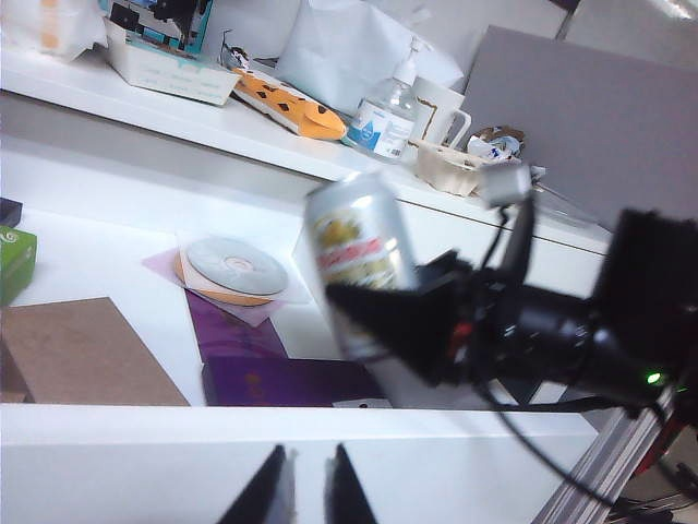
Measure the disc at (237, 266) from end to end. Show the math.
Real span ≈ 11.4 cm
Edges: (192, 244), (283, 289)
Apparent span = sqrt((283 - 192)^2 + (289 - 244)^2) = 102 px
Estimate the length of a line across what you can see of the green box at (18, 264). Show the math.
Real span ≈ 5.0 cm
Edges: (18, 230), (18, 294)
Apparent span = 294 - 230 = 64 px
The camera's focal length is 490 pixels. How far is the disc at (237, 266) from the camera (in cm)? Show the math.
Depth = focal length * real span / apparent span = 490 * 11.4 / 102 = 54.8 cm
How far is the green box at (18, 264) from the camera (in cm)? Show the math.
Depth = focal length * real span / apparent span = 490 * 5.0 / 64 = 38.3 cm
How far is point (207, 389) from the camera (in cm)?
37.9
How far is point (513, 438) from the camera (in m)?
0.27
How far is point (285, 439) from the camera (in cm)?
19.7
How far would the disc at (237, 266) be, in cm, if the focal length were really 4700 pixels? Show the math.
Depth = focal length * real span / apparent span = 4700 * 11.4 / 102 = 525.3 cm
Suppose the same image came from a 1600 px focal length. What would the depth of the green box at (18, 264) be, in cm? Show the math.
Depth = focal length * real span / apparent span = 1600 * 5.0 / 64 = 125.0 cm
